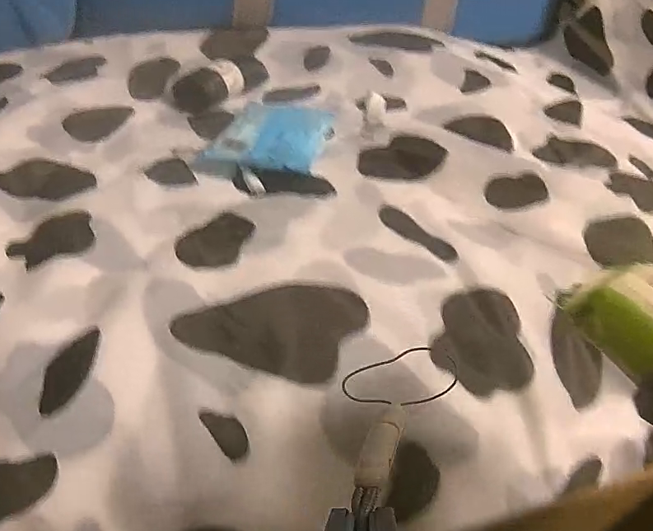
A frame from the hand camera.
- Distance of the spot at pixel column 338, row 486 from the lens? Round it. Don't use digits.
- Twenty-eight centimetres.
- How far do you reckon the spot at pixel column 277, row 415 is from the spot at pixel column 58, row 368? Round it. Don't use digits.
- Eleven centimetres.
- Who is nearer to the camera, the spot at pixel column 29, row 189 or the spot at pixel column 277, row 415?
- The spot at pixel column 277, row 415.
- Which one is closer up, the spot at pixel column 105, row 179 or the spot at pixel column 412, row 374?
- The spot at pixel column 412, row 374.
